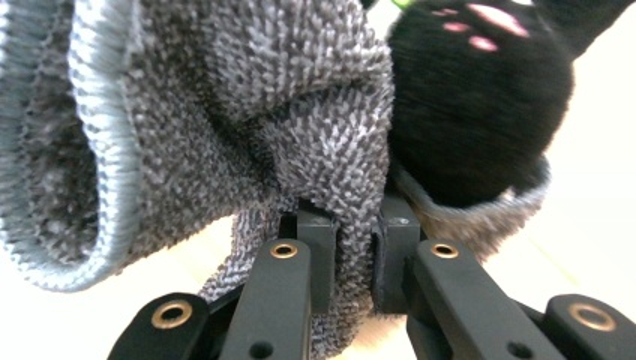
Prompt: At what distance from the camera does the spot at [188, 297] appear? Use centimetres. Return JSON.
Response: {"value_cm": 6.0}

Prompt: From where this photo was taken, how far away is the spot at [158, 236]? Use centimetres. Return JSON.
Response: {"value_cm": 7.2}

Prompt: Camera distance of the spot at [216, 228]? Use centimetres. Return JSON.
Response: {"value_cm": 18.9}

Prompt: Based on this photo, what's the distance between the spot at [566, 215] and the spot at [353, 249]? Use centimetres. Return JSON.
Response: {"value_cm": 16.2}

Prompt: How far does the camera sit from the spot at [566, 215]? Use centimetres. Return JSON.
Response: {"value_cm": 18.0}

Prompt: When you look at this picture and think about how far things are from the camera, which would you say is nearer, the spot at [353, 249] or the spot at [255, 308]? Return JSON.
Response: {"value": "spot at [255, 308]"}

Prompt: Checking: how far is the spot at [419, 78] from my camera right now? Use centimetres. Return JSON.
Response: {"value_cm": 9.9}

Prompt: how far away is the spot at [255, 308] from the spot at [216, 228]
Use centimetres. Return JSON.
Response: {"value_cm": 14.3}

